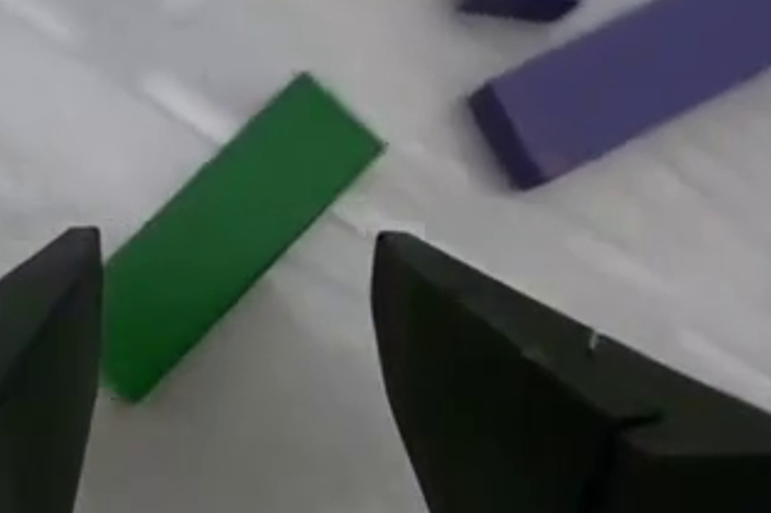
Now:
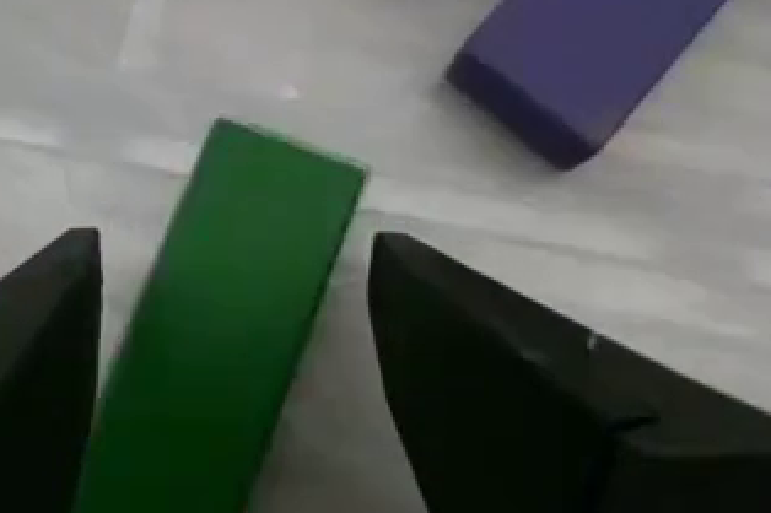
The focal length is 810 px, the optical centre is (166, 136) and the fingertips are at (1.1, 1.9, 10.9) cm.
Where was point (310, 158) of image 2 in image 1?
[349, 122]
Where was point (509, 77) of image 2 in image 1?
[507, 112]
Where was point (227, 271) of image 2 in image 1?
[236, 197]
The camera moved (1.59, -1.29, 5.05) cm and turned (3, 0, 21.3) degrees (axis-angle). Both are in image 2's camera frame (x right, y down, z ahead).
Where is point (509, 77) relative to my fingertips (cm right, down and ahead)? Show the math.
In image 1: (507, 112)
Lens distortion: small
Without the rotation = (507, 112) rotated by (-3, 0, -21.3) degrees = (481, 32)
Shift in y = 32 - 77 = -45 px
Pixels from centre = 32 - 136 = -104 px
Depth = (focal length × move down - pixels from centre × move ahead) / shift = (810 × (-1.29) - (-104) × 5.05) / (-45) = (-1044.9 - (-525.2)) / (-45) = -519.7 / (-45) = 11.5 cm
Right of the camera = (x - centre x) × depth / focal length = (509 - 166) × 11.5 / 810 = 4.9 cm
Down from the camera = (y - centre y) × depth / focal length = (77 - 136) × 11.5 / 810 = -0.8 cm
Offset = (right, down, depth) - fingertips = (4.9, -0.8, 11.5) - (1.1, 1.9, 10.9) = (3.8, -2.7, 0.6) cm
Would the fingertips close on that exact spot? no
